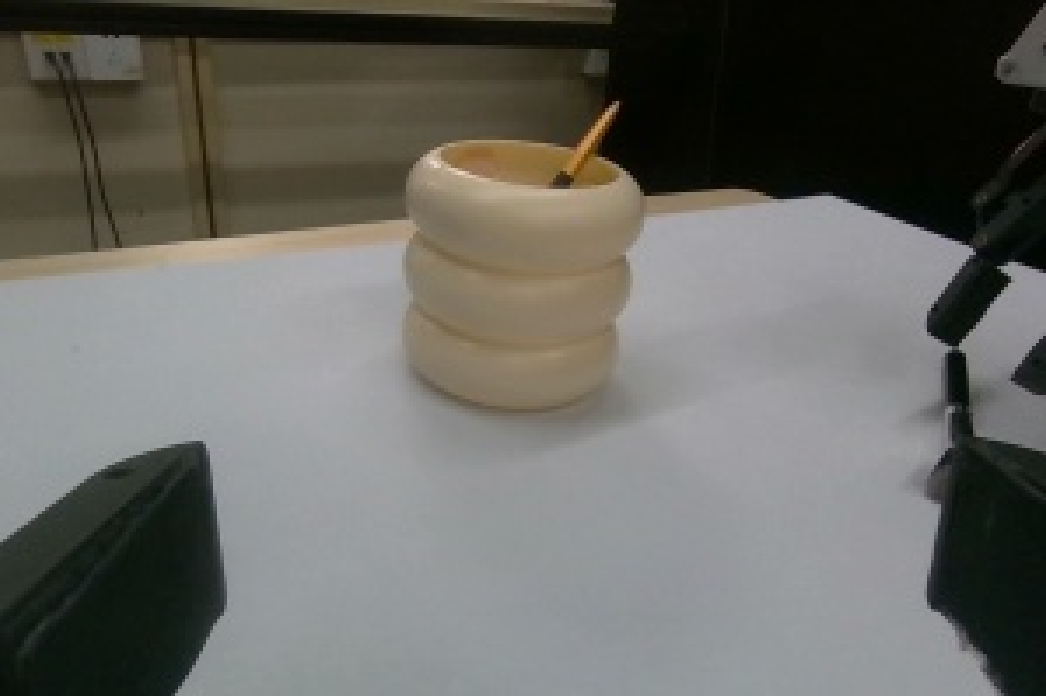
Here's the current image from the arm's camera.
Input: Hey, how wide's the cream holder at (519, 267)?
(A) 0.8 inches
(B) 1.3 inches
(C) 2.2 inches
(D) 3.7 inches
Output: D
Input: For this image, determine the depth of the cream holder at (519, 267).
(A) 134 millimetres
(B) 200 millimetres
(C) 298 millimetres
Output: C
